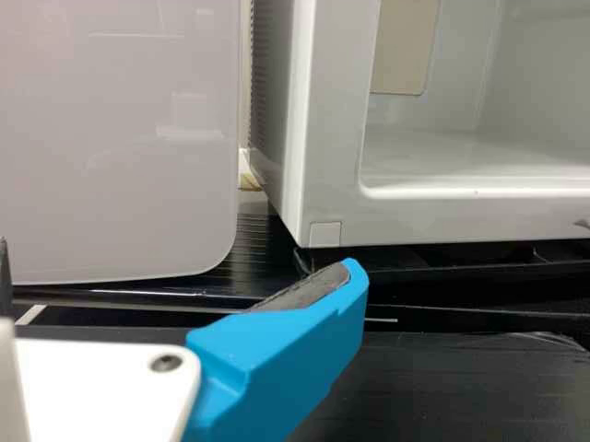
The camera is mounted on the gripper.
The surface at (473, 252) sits 11.5 in from the camera.
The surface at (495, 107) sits 20.5 in from the camera.
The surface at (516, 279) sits 10.9 in from the camera.
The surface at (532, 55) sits 18.2 in from the camera.
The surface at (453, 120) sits 21.7 in from the camera.
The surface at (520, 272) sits 10.9 in from the camera.
